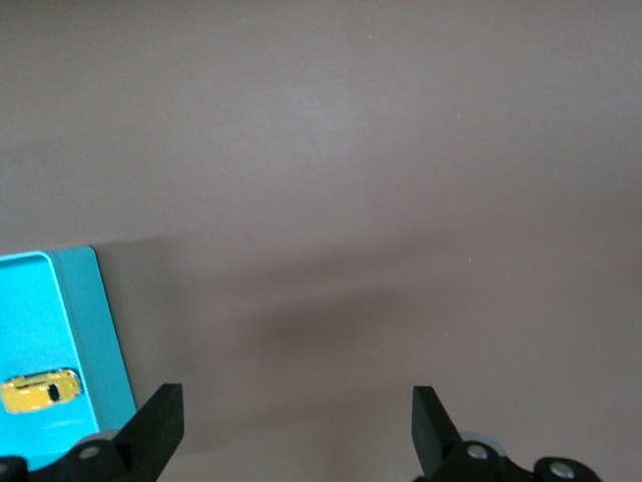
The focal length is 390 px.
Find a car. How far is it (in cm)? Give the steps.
Pixel: (41, 391)
Endpoints: (37, 373), (44, 407)
Size in the image = sqrt((44 - 37)^2 + (407 - 373)^2) = 35 px
Actual size: about 5.0 cm
Distance from the camera = focal length * actual size / size in the image = 390 * 5.0 / 35 = 55.7 cm
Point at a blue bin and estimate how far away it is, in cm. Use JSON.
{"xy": [56, 323], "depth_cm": 55.3}
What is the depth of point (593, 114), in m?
0.516
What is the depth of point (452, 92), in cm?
50.8
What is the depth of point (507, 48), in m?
0.500
